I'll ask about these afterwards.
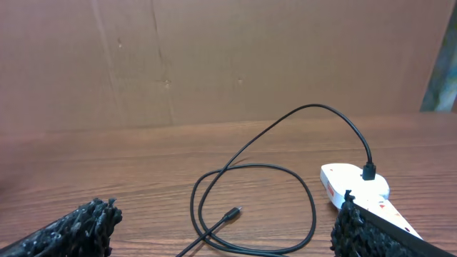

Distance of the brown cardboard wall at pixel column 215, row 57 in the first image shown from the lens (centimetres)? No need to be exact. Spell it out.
fifty-seven centimetres
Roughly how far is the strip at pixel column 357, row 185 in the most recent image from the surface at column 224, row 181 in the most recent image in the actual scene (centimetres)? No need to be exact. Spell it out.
twenty-one centimetres
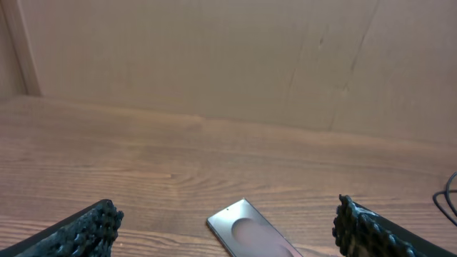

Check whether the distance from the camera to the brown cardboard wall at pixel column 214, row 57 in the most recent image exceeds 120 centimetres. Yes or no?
no
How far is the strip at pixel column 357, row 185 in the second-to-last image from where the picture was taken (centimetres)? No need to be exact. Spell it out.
twenty-nine centimetres
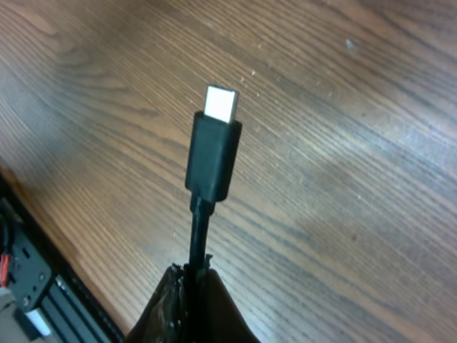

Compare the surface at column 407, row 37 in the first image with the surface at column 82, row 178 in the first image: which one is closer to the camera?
the surface at column 82, row 178 in the first image
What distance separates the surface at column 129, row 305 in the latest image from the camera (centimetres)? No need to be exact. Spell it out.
thirty-one centimetres
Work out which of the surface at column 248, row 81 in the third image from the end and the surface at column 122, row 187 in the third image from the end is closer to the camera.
the surface at column 122, row 187 in the third image from the end
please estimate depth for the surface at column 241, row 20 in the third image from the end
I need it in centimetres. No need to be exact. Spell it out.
fifty-three centimetres
